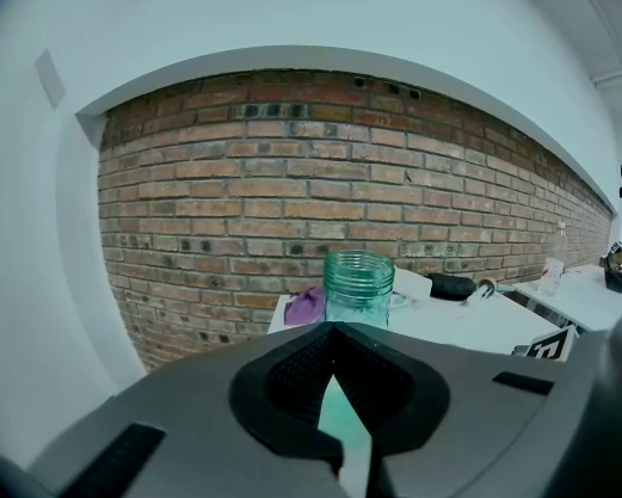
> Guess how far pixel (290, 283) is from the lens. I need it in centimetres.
Approximately 56 centimetres.
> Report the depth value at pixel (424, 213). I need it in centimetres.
Approximately 50 centimetres.
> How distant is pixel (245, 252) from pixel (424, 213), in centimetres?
Approximately 57 centimetres.
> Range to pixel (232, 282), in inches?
Approximately 22 inches.
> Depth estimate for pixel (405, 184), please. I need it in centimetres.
Approximately 49 centimetres.
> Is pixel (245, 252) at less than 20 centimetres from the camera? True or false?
False.
